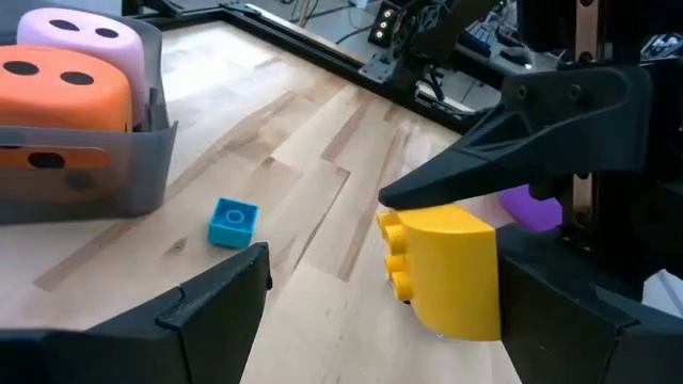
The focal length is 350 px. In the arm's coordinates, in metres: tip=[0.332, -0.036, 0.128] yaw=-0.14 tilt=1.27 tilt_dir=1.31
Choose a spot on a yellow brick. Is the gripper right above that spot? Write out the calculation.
Yellow brick: at (448, 268)
Where the gripper would land: below the image
Error right in the image: about 0.013 m
Error up in the image: about -0.013 m, after correcting for the viewing angle (in raw pixels, the point is above the landing spot)
Image right, in the arm's axes = (cos(yaw), sin(yaw)) = (cos(-0.14), sin(-0.14)) = (0.990, -0.140)
Image up, in the arm's axes = (-sin(yaw), cos(yaw)) = (0.140, 0.990)
Move = error right * image right + error up * image up = 0.013 * (0.990, -0.140) + (-0.013) * (0.140, 0.990) = (0.011, -0.015) m
Goal = tip + move = (0.332, -0.036) + (0.011, -0.015) = (0.343, -0.051) m
Distance to move = sqrt(0.011^2 + (-0.015)^2) = 0.019 m
Lined up (within 0.02 m)? 0.019 < 0.02, so yes
